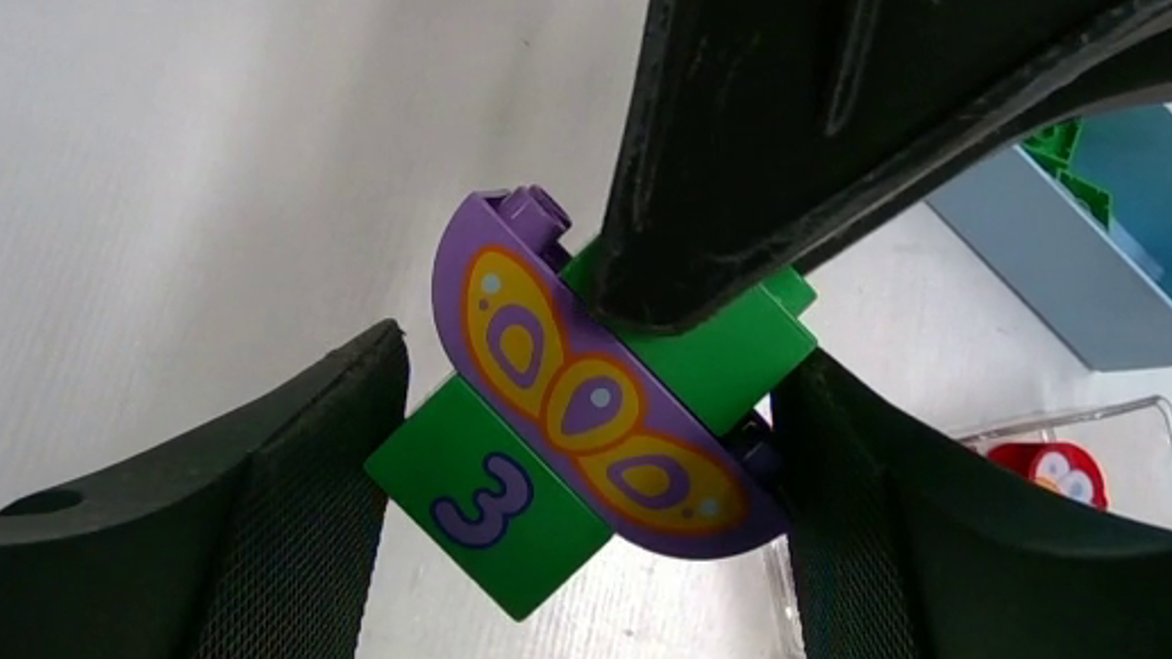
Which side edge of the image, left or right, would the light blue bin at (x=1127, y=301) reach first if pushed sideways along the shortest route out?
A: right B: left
A
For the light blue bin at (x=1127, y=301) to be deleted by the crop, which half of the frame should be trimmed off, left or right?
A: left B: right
B
